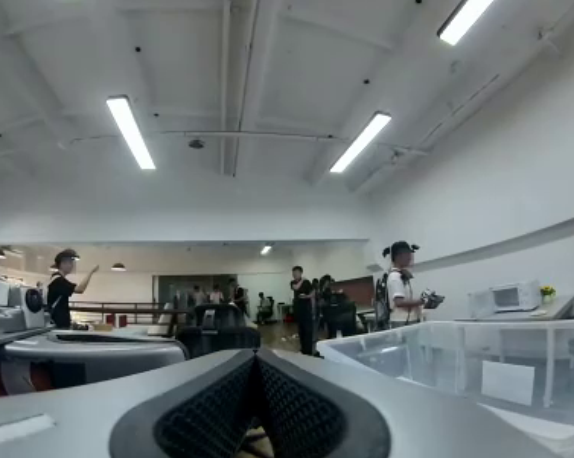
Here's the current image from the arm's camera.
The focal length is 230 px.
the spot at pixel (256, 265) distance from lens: 5.73 m
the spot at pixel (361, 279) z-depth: 4.95 m
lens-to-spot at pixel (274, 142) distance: 3.33 m
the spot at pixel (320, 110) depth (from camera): 2.83 m
